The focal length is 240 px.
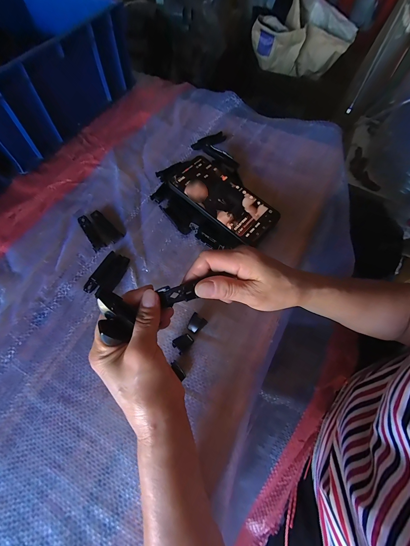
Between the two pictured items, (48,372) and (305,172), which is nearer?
(48,372)

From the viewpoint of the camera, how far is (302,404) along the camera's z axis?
33.0 cm

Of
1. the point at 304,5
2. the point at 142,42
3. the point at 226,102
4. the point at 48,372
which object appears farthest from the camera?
the point at 304,5

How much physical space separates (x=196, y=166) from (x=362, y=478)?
406 millimetres

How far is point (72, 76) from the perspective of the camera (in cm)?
40.0

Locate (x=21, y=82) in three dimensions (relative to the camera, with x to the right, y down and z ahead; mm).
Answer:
(-255, -266, 335)

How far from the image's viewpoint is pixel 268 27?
2.467 feet

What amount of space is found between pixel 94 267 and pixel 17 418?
0.186 meters

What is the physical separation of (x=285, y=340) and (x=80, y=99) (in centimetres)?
54.9

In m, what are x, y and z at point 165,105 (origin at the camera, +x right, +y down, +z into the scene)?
(-0.080, -0.339, 0.487)

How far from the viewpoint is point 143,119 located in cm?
46.9

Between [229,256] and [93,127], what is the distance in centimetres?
42.6

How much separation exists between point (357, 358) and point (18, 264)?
1.688ft

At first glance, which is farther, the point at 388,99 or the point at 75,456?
the point at 388,99

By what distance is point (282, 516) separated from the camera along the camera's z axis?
12.09 inches

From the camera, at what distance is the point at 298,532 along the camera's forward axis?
32.4cm

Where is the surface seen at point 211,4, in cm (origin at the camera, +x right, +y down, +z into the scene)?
(2.3, -93.8, 84.0)

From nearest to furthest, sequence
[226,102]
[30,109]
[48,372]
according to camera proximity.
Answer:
[48,372], [30,109], [226,102]

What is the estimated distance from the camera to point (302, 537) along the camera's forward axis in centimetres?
32.1

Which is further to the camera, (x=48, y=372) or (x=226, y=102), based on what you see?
(x=226, y=102)

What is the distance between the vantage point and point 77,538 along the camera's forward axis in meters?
0.216

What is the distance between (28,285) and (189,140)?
0.357 m

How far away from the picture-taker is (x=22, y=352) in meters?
0.285
